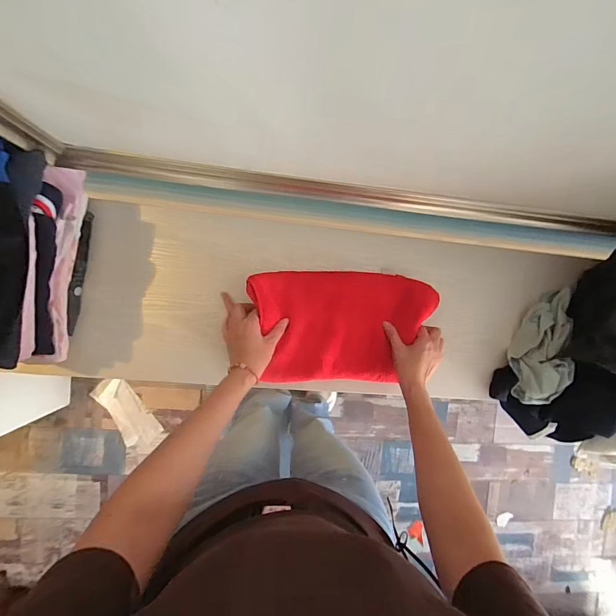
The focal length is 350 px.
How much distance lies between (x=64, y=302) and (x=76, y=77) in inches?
11.71

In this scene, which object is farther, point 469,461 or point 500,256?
point 469,461

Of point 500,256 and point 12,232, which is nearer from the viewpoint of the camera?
point 12,232

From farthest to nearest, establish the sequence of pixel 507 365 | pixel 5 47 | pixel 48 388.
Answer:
pixel 48 388 > pixel 507 365 > pixel 5 47

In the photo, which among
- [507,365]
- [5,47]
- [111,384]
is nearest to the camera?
[5,47]

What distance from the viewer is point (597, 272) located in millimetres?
553

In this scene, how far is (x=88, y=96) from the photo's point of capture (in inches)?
17.99

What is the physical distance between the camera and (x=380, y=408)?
1.303 m

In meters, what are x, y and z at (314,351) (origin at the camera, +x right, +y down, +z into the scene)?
(0.015, 0.077, 0.585)

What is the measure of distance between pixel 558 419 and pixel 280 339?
516mm

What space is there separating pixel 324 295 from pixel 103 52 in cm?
41.1

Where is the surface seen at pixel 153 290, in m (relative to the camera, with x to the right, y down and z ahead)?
(-0.255, -0.027, 0.616)

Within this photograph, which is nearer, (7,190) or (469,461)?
(7,190)

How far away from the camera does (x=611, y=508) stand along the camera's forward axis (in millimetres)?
1319

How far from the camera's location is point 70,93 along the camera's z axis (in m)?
0.443

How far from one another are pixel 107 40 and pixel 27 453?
1.324 m

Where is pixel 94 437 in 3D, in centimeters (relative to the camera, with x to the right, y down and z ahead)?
(-73.4, 46.1, 126.9)

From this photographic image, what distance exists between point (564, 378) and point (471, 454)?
93.4 cm

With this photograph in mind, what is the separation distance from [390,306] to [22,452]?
1358 mm

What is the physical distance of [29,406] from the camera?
1.069 m

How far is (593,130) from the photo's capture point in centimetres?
59.8

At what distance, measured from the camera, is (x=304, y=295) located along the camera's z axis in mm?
590

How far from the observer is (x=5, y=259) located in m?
0.459
